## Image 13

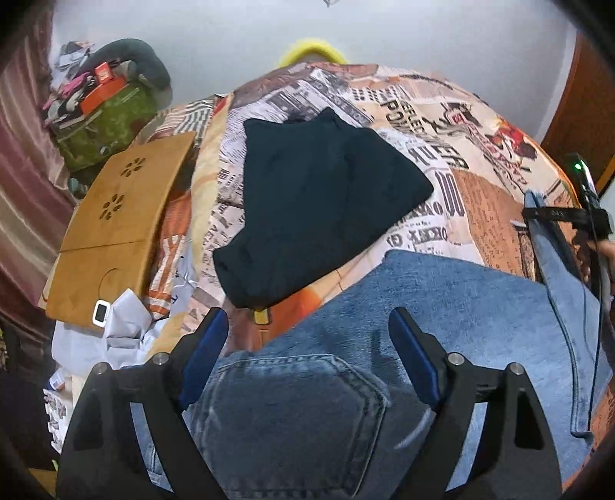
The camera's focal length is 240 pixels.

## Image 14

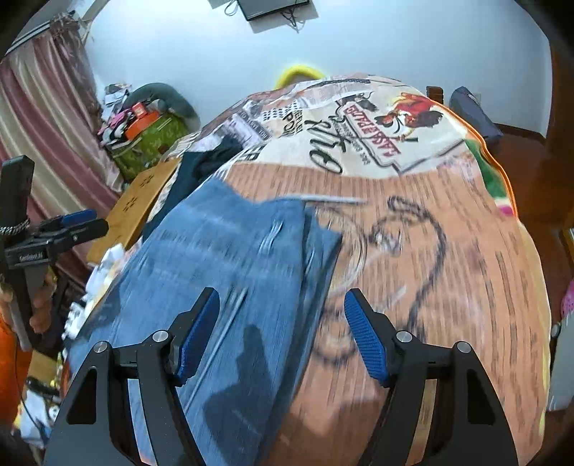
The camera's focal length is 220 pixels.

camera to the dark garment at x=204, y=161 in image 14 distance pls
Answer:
approx. 41.9 centimetres
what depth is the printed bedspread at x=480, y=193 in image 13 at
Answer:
approx. 24.0 centimetres
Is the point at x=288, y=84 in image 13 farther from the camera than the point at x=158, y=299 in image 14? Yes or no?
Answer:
yes
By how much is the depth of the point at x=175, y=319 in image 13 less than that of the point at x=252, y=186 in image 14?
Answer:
9.6 centimetres
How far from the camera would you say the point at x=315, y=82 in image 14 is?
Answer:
approx. 57.4 centimetres
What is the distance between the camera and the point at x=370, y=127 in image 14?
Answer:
approx. 40.9 centimetres
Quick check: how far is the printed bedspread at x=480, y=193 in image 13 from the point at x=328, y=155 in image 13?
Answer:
approx. 21.4 centimetres
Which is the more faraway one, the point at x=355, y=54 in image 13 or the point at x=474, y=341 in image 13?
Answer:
the point at x=355, y=54 in image 13
